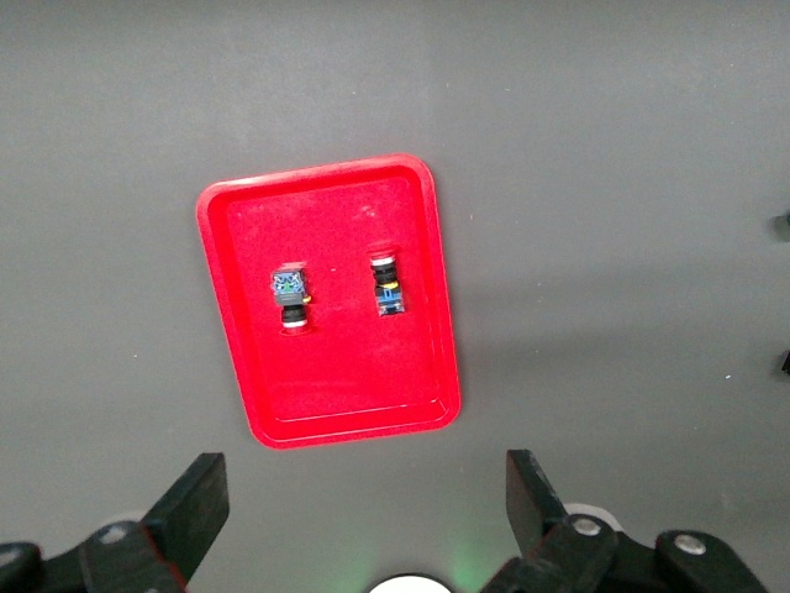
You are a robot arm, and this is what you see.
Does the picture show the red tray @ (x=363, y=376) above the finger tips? Yes
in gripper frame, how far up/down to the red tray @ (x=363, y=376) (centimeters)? Down 7.1 cm
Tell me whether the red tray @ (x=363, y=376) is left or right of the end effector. Left
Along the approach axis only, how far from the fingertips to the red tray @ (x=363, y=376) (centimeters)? Around 43.9 cm
